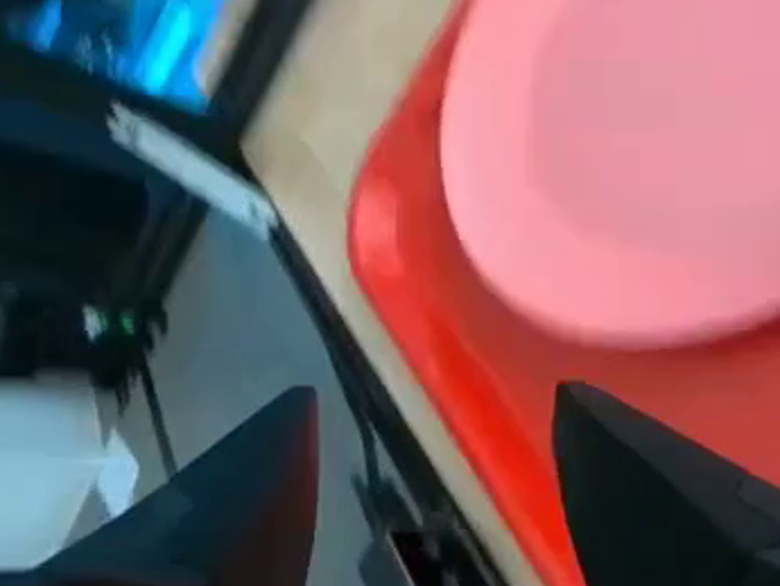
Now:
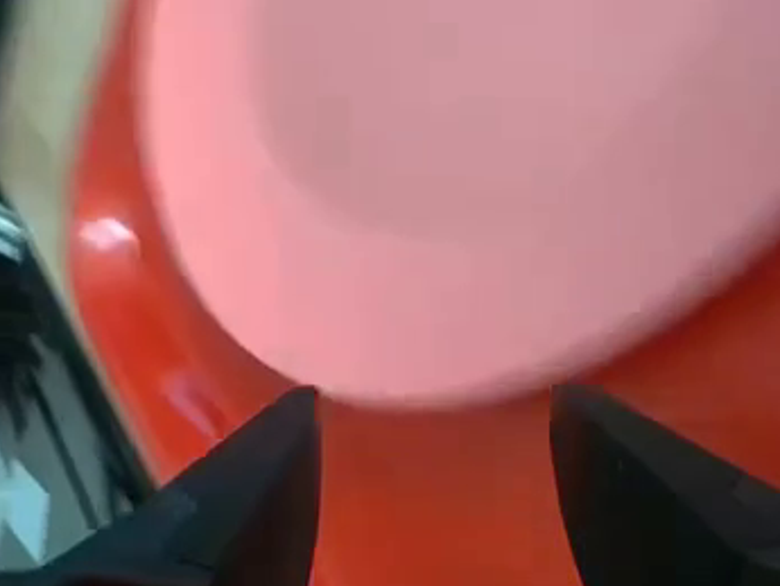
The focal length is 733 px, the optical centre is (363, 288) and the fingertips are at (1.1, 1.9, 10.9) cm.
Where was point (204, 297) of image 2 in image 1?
[474, 257]
